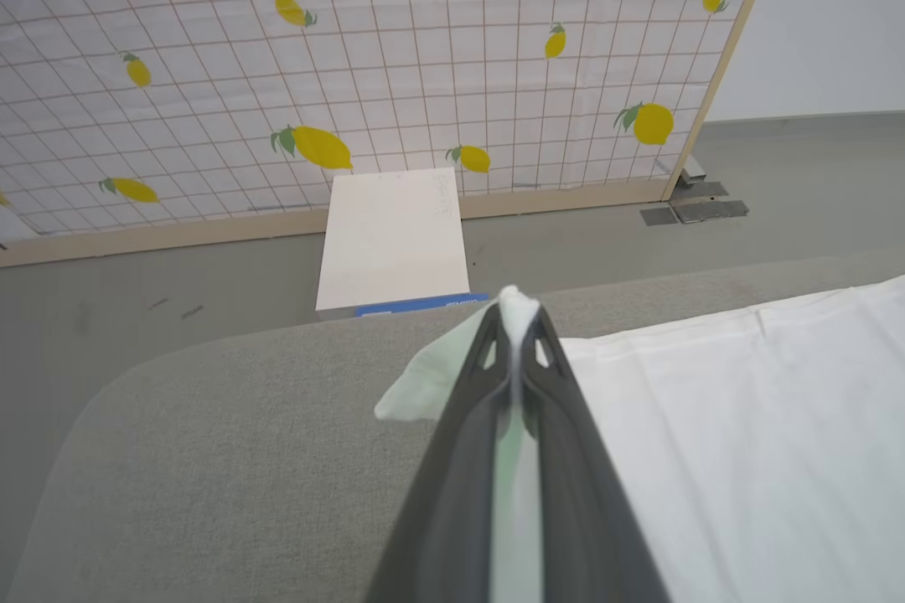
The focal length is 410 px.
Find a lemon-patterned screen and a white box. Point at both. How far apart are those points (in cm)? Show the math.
Lemon-patterned screen: pixel (343, 101), depth: about 63.7 cm
White box: pixel (392, 239), depth: about 67.3 cm
Difference across the image: about 22.3 cm
Depth difference = 67.3 - 63.7 = 3.6 cm
Total distance = sqrt(difference across the image^2 + depth difference^2) = sqrt(22.3^2 + 3.6^2) = 22.6 cm
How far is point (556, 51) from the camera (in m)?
0.626
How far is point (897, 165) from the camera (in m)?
1.051
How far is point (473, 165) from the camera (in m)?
0.778
